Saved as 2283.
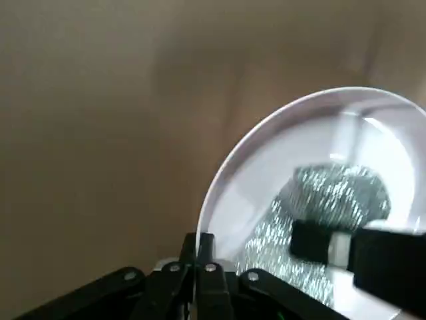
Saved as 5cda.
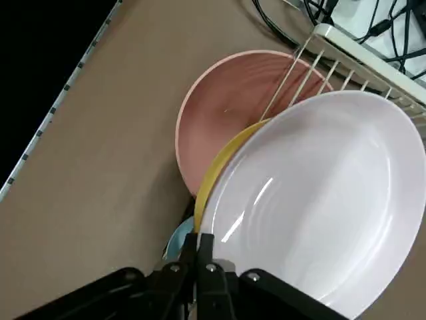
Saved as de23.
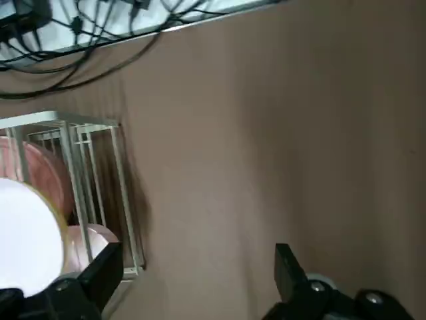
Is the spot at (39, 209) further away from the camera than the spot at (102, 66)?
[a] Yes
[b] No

[b]

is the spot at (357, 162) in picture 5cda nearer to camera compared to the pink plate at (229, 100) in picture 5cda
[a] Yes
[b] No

[a]

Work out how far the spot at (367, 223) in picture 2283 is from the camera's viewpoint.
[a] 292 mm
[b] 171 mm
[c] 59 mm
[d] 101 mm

[b]

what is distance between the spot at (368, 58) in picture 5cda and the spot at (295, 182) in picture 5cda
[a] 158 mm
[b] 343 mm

[a]

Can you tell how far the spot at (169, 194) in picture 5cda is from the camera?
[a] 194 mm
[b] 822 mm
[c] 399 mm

[c]

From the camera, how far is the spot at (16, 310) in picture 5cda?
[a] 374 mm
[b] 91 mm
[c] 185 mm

[a]

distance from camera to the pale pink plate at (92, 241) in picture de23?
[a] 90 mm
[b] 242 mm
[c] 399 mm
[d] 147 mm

[c]

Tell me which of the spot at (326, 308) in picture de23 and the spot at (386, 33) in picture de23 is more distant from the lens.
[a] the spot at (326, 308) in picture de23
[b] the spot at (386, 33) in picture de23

[b]

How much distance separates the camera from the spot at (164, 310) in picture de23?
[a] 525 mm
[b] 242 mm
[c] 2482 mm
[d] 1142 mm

[a]

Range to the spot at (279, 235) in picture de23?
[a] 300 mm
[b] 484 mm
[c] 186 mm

[b]

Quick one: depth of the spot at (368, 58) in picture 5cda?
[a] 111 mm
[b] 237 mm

[b]

